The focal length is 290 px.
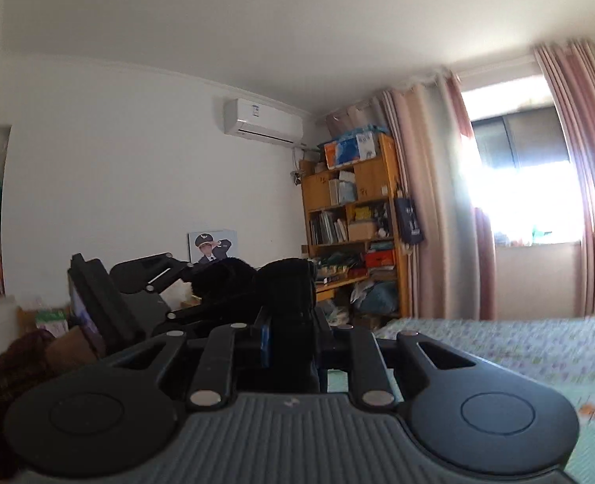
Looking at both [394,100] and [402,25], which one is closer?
[402,25]

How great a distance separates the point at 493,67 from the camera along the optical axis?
6.296ft

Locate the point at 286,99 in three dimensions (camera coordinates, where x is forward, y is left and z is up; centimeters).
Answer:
(279.5, 10.8, 147.2)

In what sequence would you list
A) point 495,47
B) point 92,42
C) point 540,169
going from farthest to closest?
1. point 540,169
2. point 495,47
3. point 92,42

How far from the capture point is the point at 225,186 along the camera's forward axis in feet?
7.764

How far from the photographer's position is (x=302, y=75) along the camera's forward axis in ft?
7.750

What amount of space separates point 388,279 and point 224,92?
7.492 feet

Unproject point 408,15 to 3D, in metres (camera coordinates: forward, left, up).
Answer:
(1.486, -0.774, 1.563)

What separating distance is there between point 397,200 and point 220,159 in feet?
5.074

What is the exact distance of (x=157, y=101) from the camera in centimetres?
196.2

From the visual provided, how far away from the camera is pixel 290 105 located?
9.582 ft

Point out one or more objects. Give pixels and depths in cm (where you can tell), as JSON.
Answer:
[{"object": "bright window", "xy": [529, 190]}, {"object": "pale green patterned quilt", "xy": [508, 347], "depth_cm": 103.3}, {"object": "wooden bookshelf", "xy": [352, 221], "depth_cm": 271.5}, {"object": "brown sleeve", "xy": [12, 372]}]

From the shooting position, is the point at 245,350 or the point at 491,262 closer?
the point at 245,350

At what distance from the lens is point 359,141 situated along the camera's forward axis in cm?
252.8

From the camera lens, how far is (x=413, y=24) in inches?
61.89

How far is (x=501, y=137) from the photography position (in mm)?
2534

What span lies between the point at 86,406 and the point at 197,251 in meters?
2.179

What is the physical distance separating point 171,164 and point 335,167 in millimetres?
1494
